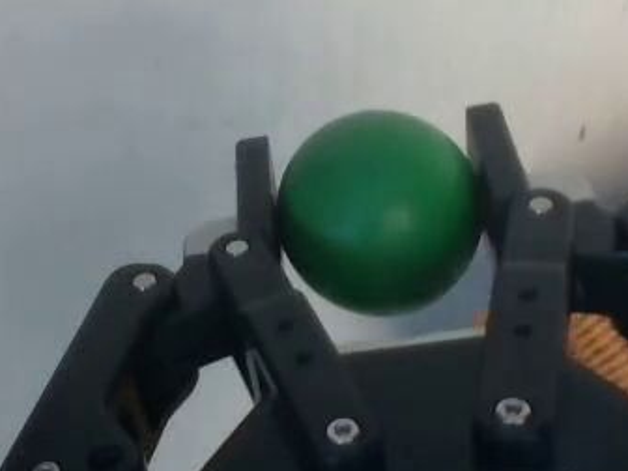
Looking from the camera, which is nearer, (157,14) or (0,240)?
(157,14)

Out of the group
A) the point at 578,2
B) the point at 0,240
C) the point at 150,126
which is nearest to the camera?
the point at 578,2

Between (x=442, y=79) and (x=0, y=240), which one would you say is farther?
(x=0, y=240)

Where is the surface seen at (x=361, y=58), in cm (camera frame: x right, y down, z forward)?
(1.5, -5.6, 37.3)

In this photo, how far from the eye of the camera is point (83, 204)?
406mm

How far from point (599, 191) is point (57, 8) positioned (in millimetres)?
189

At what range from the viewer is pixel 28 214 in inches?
16.10

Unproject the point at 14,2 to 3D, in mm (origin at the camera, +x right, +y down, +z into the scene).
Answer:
(-96, -74, 368)

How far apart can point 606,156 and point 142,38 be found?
0.515 feet

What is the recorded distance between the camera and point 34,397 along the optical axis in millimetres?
455

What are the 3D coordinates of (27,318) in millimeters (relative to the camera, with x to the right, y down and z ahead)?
(-111, 32, 434)

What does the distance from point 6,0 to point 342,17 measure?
4.23 inches

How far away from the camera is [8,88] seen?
383 mm

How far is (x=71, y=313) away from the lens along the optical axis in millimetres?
431

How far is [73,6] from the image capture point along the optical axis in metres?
0.37

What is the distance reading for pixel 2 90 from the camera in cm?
38.4

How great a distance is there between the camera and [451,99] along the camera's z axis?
37.9 cm

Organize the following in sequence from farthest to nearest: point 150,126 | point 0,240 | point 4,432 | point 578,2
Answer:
point 4,432, point 0,240, point 150,126, point 578,2

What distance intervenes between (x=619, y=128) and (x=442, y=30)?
68 mm

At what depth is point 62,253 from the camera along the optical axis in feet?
1.37

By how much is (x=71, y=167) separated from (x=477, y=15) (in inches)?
5.74

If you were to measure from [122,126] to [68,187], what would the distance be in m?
0.03
